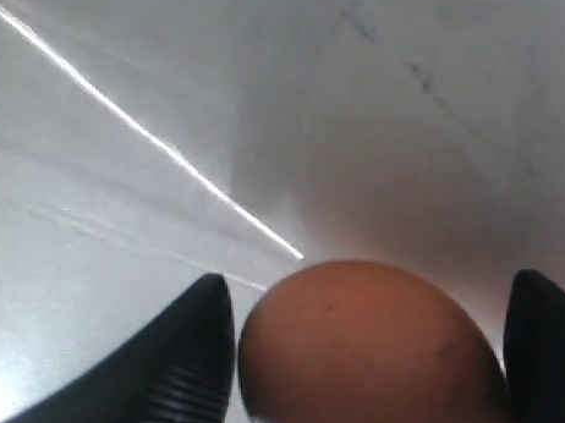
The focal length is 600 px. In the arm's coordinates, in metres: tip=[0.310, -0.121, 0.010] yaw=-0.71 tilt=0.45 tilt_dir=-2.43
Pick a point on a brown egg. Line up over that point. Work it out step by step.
Brown egg: pixel (372, 378)
Going straight down, the gripper lands at: (369, 316)
Offset right in the picture ≈ 0.001 m
Offset up in the picture ≈ 0.013 m (measured in the arm's xy plane; from this camera angle, the point appears below the landing spot)
Picture right, in the arm's axes = (cos(yaw), sin(yaw)) = (cos(-0.71), sin(-0.71)) = (0.758, -0.652)
Picture up, in the arm's axes = (-sin(yaw), cos(yaw)) = (0.652, 0.758)
Move = offset right · picture right + offset up · picture up = 0.001 · (0.758, -0.652) + 0.013 · (0.652, 0.758) = (0.009, 0.009) m
Goal = tip + move = (0.310, -0.121) + (0.009, 0.009) = (0.319, -0.112) m
Length of the move = √(0.009² + 0.009²) = 0.013 m
Already lined up (within 0.02 m)? 0.013 < 0.02, so yes
